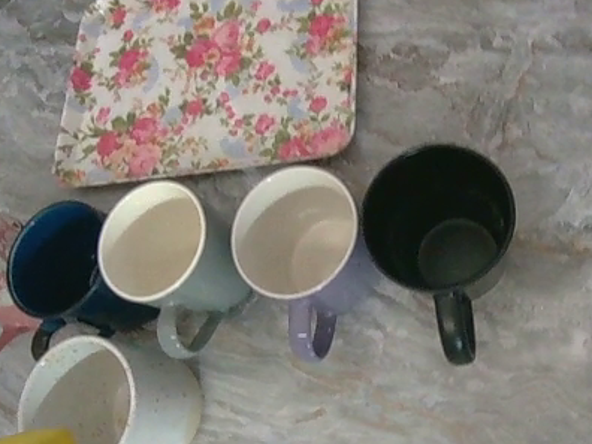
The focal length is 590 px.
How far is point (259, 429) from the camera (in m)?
0.426
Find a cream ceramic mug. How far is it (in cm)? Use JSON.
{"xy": [129, 437], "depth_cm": 35.5}
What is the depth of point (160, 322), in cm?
37.4
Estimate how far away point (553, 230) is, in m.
0.409
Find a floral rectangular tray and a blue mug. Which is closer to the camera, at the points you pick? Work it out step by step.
Floral rectangular tray: pixel (216, 71), depth ≈ 53.8 cm
Blue mug: pixel (56, 284), depth ≈ 46.3 cm
Depths: 46.3 < 53.8
Closer to the camera: blue mug
